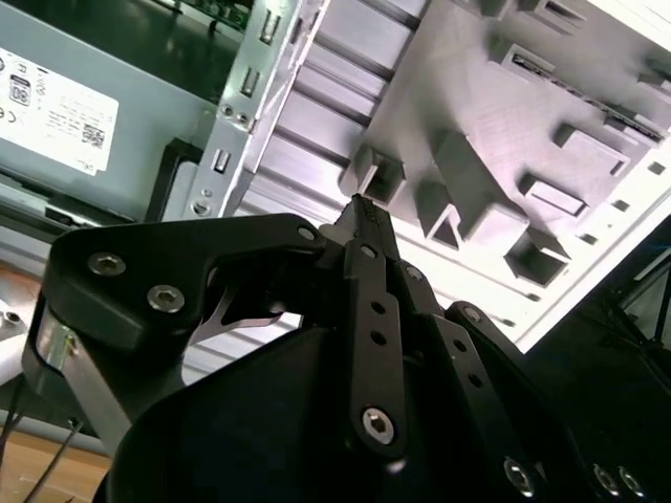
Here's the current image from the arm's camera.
### Give me the range from the camera to point [242, 339]. No need to be exact.
Around 0.48 meters.

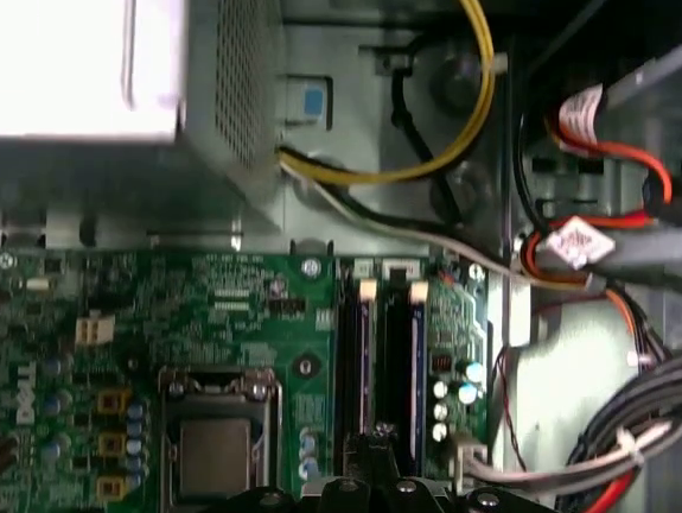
### Give me the range from the camera to point [654, 178]. No need to be exact.
Around 0.15 meters.

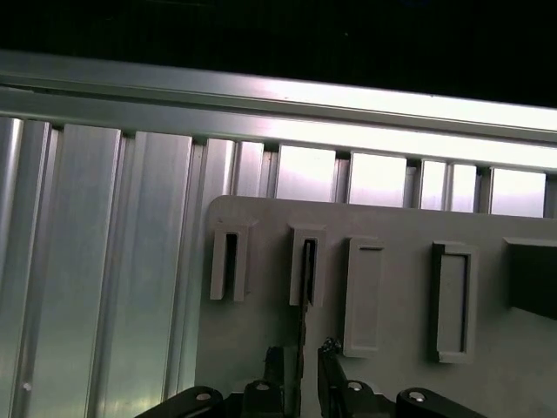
### Give me the range from the camera to point [419, 205]. No need to be exact.
Around 0.19 meters.

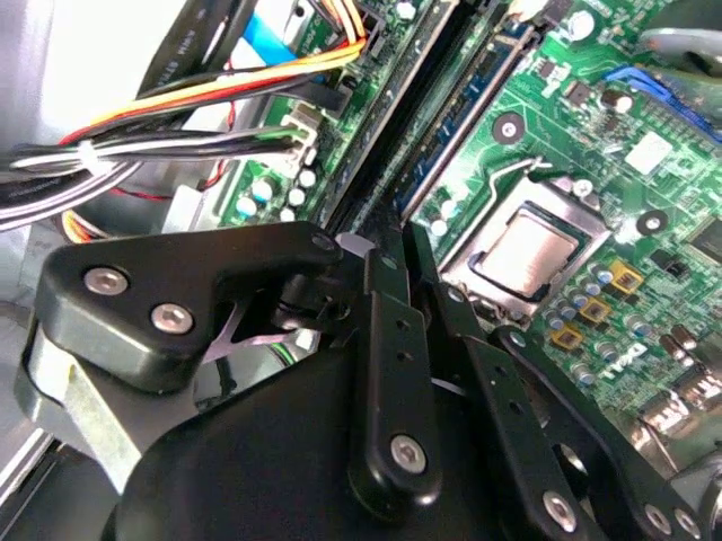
### Give me the range from the camera to point [151, 289]. No need to be exact.
Around 0.08 meters.

